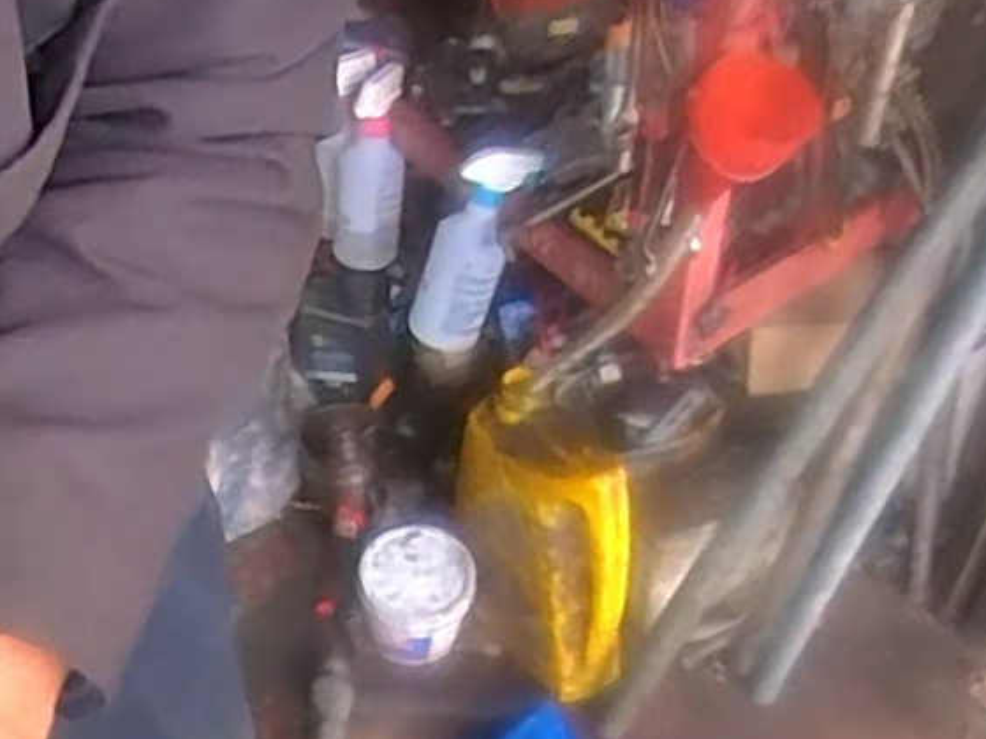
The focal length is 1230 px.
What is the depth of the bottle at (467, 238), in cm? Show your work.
Edge pixels: (508, 145), (434, 353)
Physical span: about 21.8 cm
Apparent span = sqrt((508 - 434)^2 + (353 - 145)^2) = 221 px
Depth = focal length * physical span / apparent span = 1230 * 21.8 / 221 = 121.3 cm
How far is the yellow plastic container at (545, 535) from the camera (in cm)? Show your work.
Edge pixels: (501, 380), (615, 681)
Physical span: about 32.1 cm
Apparent span = sqrt((615 - 501)^2 + (681 - 380)^2) = 322 px
Depth = focal length * physical span / apparent span = 1230 * 32.1 / 322 = 122.6 cm
